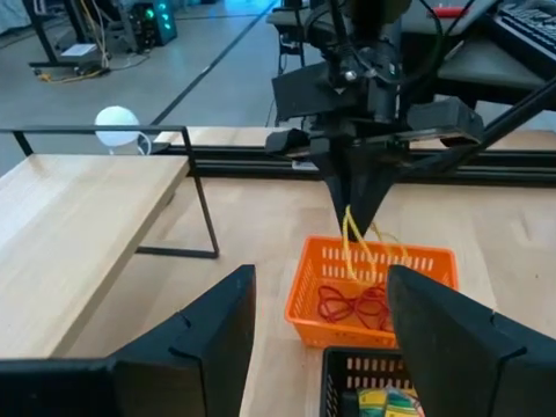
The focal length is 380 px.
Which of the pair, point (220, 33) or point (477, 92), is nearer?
point (477, 92)

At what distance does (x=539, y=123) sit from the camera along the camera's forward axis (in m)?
0.68

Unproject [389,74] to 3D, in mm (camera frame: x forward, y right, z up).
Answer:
(285, 85, 102)

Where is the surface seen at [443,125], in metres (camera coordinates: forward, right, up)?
(0.245, 0.109, 0.055)

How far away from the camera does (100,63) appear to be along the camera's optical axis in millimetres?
4027

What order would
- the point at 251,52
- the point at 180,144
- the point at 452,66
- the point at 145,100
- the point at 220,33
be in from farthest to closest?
the point at 220,33 > the point at 251,52 > the point at 145,100 > the point at 452,66 > the point at 180,144

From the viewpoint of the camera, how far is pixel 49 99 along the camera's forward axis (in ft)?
11.34

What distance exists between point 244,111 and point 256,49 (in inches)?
63.84

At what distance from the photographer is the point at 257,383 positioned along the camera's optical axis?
0.35 m

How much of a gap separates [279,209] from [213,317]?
48.1 centimetres

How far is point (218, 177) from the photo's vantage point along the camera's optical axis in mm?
638

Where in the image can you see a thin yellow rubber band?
[366,249]

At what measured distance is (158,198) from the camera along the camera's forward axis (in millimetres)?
344

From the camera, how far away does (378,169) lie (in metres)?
0.30

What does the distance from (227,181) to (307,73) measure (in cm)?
38.7

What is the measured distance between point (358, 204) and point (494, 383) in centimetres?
24.4

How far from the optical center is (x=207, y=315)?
2.90 inches

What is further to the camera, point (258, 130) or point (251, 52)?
point (251, 52)
